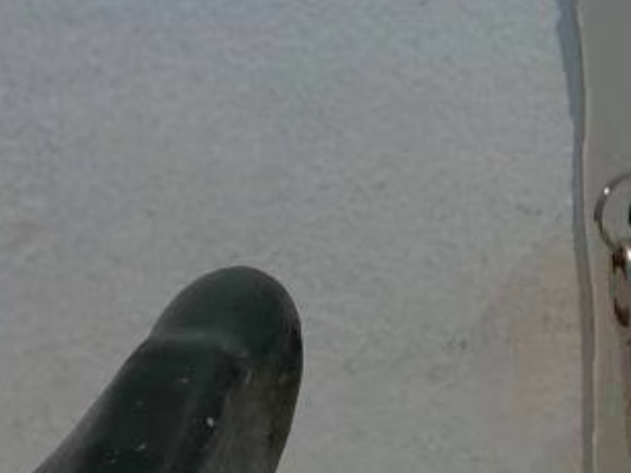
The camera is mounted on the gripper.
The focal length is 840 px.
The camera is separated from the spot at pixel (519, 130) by 25.2 centimeters.
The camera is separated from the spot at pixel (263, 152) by 24.7 centimeters.
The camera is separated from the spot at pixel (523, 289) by 26.4 centimeters.
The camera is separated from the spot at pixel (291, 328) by 9.8 centimeters.
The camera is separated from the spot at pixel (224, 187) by 24.9 centimeters.
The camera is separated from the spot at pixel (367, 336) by 26.3 centimeters.
